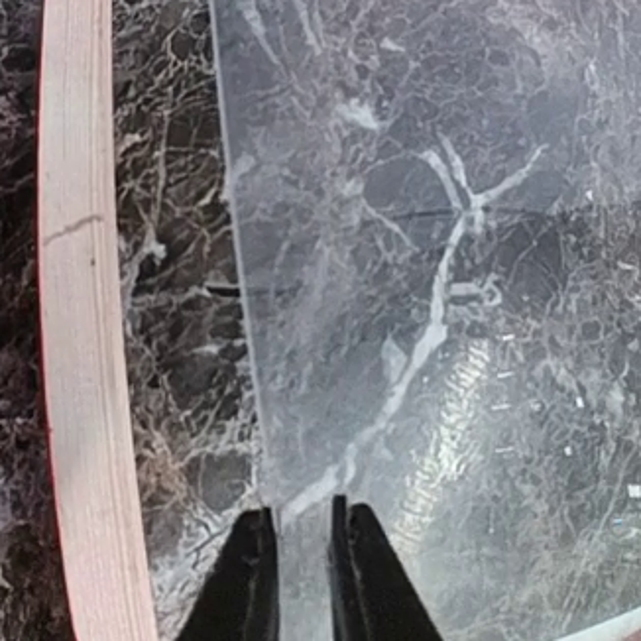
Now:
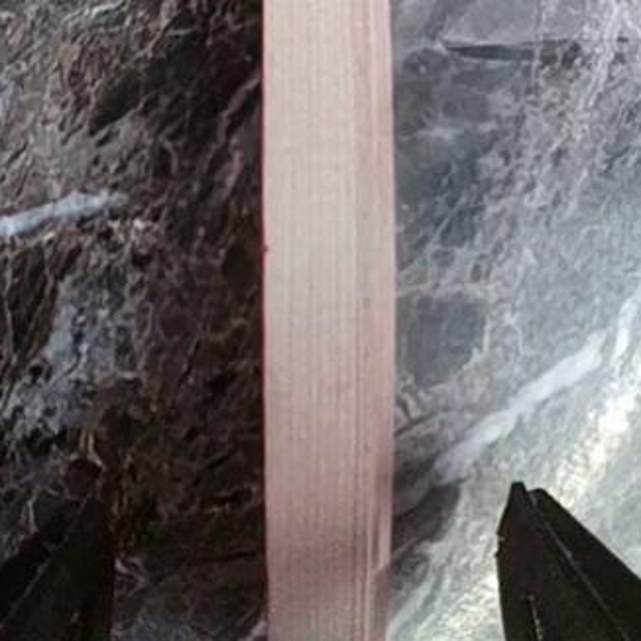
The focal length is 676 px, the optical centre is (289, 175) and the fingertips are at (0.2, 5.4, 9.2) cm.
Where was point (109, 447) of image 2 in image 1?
[12, 574]
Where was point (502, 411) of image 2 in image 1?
[274, 522]
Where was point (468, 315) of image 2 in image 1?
[240, 463]
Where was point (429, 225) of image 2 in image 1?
[207, 408]
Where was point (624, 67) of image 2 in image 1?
[333, 291]
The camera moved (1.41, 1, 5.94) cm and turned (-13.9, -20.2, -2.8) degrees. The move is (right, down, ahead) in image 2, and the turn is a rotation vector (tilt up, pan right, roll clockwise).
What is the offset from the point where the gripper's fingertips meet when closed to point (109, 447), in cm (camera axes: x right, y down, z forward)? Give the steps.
In image 1: (12, 574)
Lens distortion: too large to triangulate
Depth ≈ 10.3 cm
Right of the camera ≈ -3.0 cm
Down from the camera ≈ 4.5 cm
From the fingertips = (right, down, depth) - fingertips = (-3.0, 4.5, 10.3) - (0.2, 5.4, 9.2) = (-3.2, -0.9, 1.1) cm
If I closed now, would that point be between the fingertips? maybe
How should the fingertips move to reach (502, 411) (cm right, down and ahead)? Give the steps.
In image 1: (274, 522)
Lens distortion: too large to triangulate
Depth ≈ 10.7 cm
Right of the camera ≈ 3.6 cm
Down from the camera ≈ 4.0 cm
From the fingertips = (right, down, depth) - fingertips = (3.6, 4.0, 10.7) - (0.2, 5.4, 9.2) = (3.4, -1.4, 1.5) cm
If I closed now, would that point be between the fingertips? no
